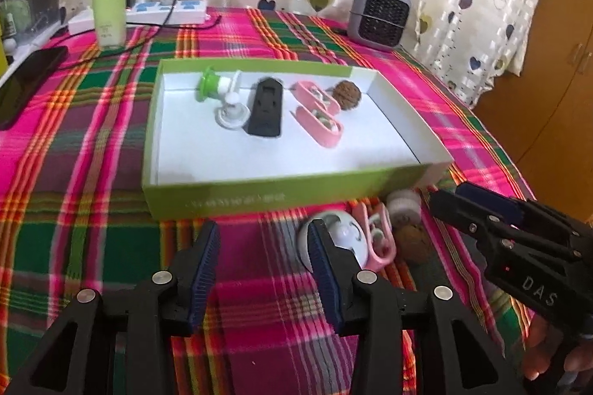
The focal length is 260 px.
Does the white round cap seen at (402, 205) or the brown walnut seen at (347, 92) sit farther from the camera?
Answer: the brown walnut
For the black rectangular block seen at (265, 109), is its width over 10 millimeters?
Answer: yes
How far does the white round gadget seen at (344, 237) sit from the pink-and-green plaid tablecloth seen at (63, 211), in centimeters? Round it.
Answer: ~18 centimeters
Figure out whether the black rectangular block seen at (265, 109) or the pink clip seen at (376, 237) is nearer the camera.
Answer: the pink clip
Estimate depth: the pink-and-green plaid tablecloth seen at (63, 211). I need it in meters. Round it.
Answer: ~0.14 meters
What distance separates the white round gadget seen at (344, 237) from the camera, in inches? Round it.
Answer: ~5 inches
